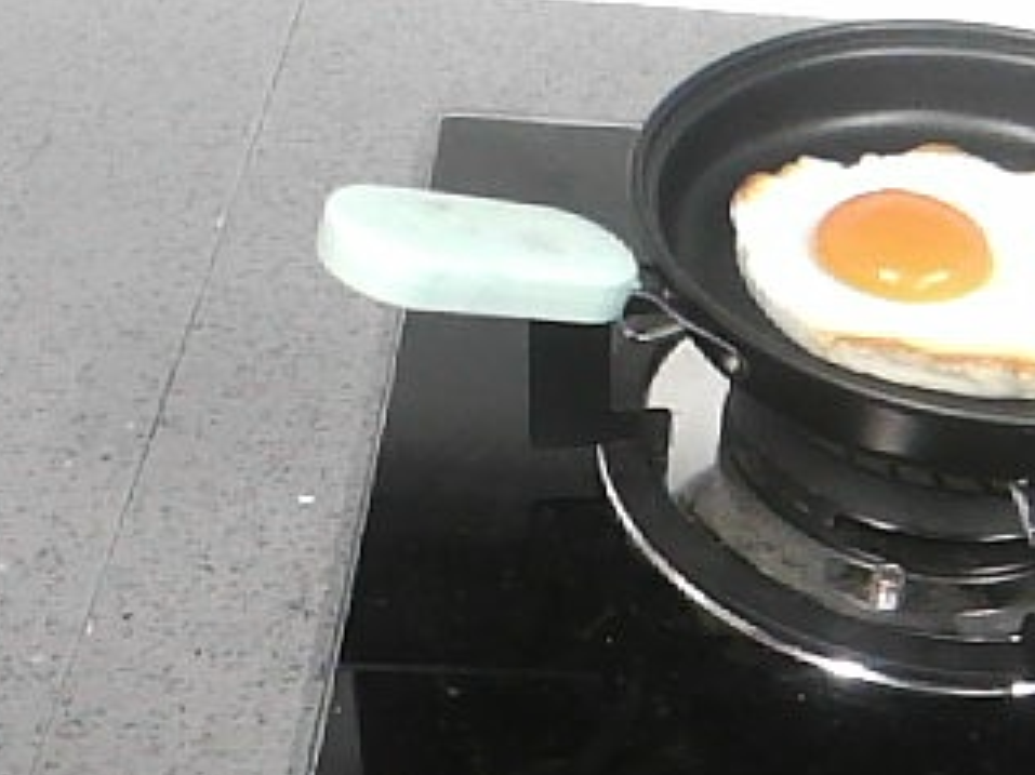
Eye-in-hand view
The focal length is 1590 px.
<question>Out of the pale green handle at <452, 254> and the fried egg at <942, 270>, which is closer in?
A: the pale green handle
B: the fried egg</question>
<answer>A: the pale green handle</answer>
